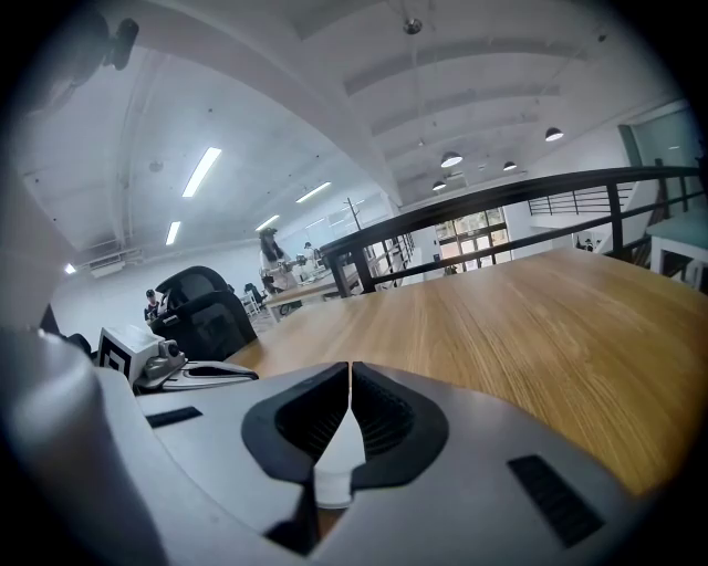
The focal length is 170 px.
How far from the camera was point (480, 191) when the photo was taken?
519 mm

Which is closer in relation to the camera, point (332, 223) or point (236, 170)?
point (236, 170)

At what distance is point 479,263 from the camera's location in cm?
736.0

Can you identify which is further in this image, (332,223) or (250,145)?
(332,223)

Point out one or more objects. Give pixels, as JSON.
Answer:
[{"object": "container", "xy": [339, 470]}]

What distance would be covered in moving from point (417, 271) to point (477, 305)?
0.420 m

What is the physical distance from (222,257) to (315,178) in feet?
15.437

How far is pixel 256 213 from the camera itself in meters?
6.197

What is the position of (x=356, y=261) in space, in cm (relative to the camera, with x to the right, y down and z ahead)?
(3.3, -10.3, 79.8)

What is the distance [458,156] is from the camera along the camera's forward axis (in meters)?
2.806

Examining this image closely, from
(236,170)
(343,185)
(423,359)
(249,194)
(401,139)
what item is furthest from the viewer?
(343,185)

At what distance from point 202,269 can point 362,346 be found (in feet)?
2.226

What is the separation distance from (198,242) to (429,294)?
732.5 centimetres

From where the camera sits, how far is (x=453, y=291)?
0.438 metres

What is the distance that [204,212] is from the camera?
4199 millimetres

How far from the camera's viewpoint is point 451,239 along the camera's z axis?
7.695 metres

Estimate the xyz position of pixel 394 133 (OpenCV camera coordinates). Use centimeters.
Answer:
(123.1, -414.0, 362.0)

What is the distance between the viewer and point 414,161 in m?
5.400
